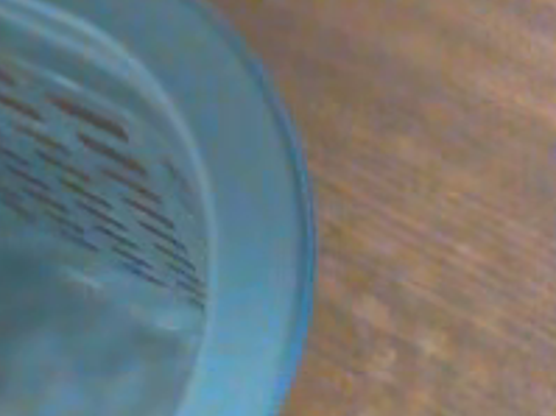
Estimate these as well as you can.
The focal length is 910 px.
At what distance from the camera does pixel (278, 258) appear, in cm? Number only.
15.8
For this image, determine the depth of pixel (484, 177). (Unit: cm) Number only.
45.7
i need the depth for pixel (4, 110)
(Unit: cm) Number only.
27.8
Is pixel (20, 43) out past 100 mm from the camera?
Yes
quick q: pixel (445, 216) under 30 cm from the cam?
No
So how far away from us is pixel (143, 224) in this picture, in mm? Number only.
331
